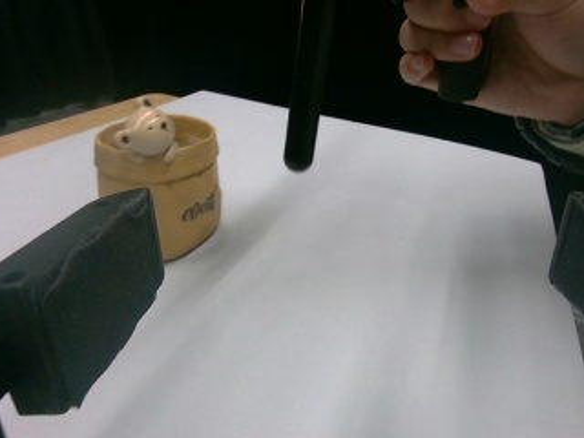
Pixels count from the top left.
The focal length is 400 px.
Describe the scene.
A tan pot with a small animal figure on its rim sits on a white tabletop. Dark gripper jaws show at the left and right edges, and a hand is at the upper right near a black rod. The background is dark.

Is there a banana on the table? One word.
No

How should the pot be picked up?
Gently, by its sides

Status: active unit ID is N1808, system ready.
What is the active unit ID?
The active unit ID is N1808.

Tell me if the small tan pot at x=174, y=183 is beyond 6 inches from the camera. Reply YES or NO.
YES

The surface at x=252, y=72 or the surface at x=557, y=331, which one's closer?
the surface at x=557, y=331

